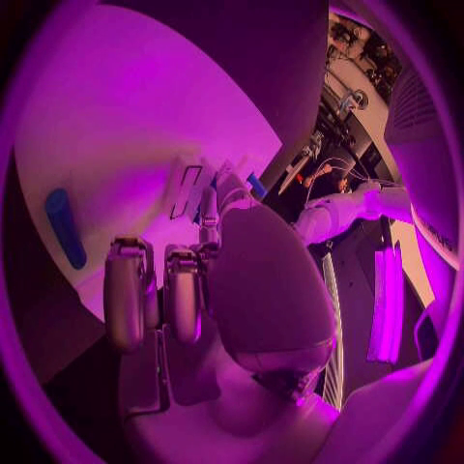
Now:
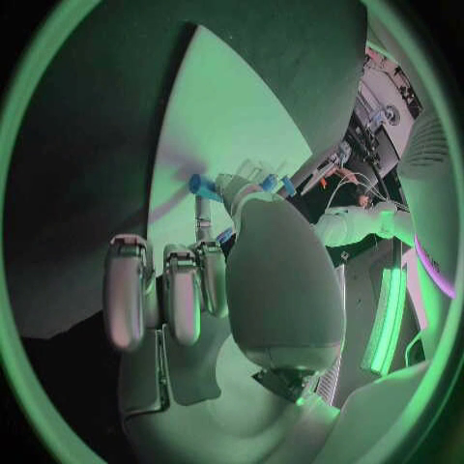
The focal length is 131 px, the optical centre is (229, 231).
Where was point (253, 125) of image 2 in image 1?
[164, 100]
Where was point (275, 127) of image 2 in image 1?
[211, 100]
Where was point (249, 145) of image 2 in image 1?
[171, 135]
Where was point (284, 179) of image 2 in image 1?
[250, 179]
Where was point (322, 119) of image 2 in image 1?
[286, 95]
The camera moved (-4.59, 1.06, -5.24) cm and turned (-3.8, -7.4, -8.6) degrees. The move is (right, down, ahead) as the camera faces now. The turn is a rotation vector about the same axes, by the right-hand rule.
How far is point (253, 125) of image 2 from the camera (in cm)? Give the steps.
Same point in image 1: (164, 100)
Lens distortion: too large to triangulate
Depth by eye: about 11.0 cm
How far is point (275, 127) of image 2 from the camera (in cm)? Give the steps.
Same point in image 1: (211, 100)
Lens distortion: too large to triangulate
Depth by eye: about 12.9 cm
